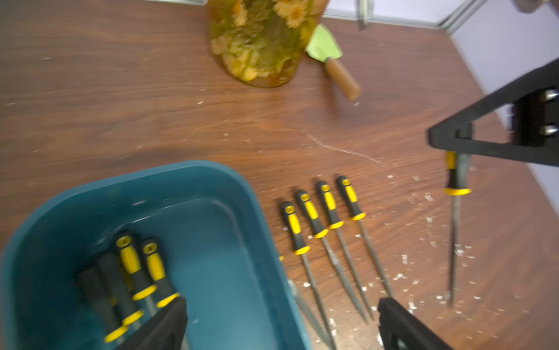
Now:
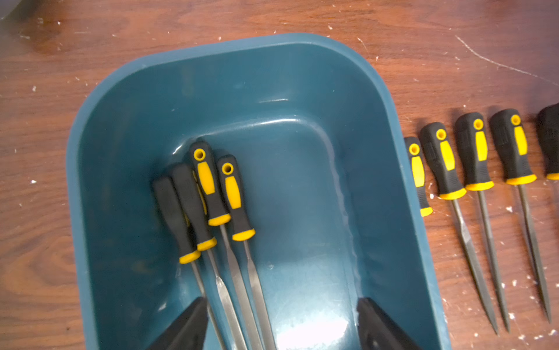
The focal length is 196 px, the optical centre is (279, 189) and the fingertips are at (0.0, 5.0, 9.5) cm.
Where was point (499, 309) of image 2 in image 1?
[365, 306]
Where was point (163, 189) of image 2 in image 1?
[88, 277]
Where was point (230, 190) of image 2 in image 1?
[153, 265]
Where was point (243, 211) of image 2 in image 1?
[166, 279]
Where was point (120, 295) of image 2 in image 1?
out of view
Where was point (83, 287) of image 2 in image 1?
out of view
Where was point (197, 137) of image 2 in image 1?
[121, 226]
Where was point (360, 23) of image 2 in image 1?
[246, 130]
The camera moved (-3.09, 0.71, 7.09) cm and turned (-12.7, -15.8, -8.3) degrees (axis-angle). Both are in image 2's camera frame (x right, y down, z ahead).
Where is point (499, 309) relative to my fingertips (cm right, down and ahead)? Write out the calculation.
Match in image 1: (365, 306)
Lens distortion: small
Corrected for the turn = (365, 306) rotated by (12.7, 15.8, 8.3) degrees = (408, 281)
Parallax in x = 408 - 499 = -91 px
Pixels from centre = 408 - 279 = 129 px
Depth = (focal length * move right - pixels from centre * move ahead) / parallax = (196 * (-3.09) - 129 * 7.09) / (-91) = (-605.64 - 914.61) / (-91) = -1520.25 / (-91) = 16.7 cm
Right of the camera ≈ 18.9 cm
Down from the camera ≈ 9.5 cm
From the fingertips = (right, down, depth) - fingertips = (18.9, 9.5, 16.7) - (0.0, 5.0, 9.5) = (18.9, 4.5, 7.2) cm
Between the fingers? no
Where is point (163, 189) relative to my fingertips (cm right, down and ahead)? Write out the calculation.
Match in image 1: (88, 277)
Lens distortion: small, but non-square pixels can throw off triangulation
Depth by eye ≈ 13.9 cm
Right of the camera = (x - centre x) * depth / focal length = (163 - 279) * 13.9 / 196 = -8.2 cm
Down from the camera = (y - centre y) * depth / focal length = (189 - 189) * 13.9 / 196 = 0.0 cm
From the fingertips = (right, down, depth) - fingertips = (-8.2, 0.0, 13.9) - (0.0, 5.0, 9.5) = (-8.2, -5.0, 4.4) cm
Between the fingers? no
